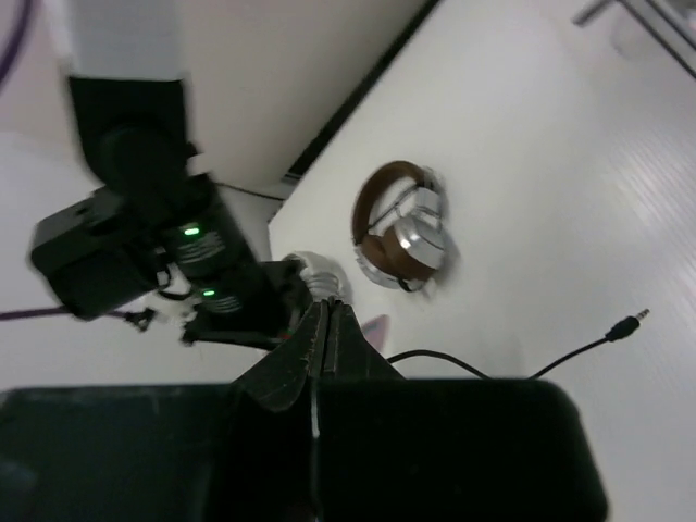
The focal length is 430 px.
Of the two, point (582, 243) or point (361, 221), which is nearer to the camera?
point (582, 243)

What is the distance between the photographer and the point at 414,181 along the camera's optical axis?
1.833 ft

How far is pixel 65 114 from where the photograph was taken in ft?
2.512

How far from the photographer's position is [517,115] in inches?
18.73

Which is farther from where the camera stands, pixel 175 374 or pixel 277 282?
pixel 175 374

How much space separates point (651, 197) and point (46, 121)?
93.4cm

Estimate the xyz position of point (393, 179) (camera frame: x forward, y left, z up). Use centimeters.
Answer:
(62.5, -6.0, 12.0)

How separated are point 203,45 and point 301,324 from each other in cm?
75.1

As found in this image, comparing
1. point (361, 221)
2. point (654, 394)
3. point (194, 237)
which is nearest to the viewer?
point (194, 237)

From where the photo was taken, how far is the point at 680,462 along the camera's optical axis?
0.315 m

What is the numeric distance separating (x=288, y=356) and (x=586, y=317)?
0.367m

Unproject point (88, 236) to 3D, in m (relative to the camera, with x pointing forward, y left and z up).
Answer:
(0.260, 0.162, 0.015)

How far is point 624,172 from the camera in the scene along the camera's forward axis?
1.229ft

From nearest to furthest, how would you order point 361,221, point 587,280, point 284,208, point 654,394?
point 654,394 → point 587,280 → point 361,221 → point 284,208

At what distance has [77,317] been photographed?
276 mm

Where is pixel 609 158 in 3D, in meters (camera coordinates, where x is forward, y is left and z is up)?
(0.388, -0.236, 0.095)

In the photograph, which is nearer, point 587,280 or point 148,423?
point 148,423

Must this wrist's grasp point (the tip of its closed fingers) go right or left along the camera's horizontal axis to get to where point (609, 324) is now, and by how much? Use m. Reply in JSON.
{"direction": "right", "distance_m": 0.230}

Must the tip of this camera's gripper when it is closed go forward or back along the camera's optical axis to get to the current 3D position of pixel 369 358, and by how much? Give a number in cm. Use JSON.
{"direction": "back", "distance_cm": 5.5}

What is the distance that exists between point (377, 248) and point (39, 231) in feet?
1.155

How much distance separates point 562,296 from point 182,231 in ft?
1.116

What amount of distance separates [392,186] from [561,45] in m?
0.276

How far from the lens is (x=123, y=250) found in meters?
0.267

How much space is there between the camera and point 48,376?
0.637m

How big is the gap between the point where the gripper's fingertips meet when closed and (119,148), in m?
0.156

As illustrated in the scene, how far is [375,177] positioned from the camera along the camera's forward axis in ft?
2.053

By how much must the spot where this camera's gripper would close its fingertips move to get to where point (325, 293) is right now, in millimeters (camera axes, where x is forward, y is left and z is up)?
(498, 33, -29)
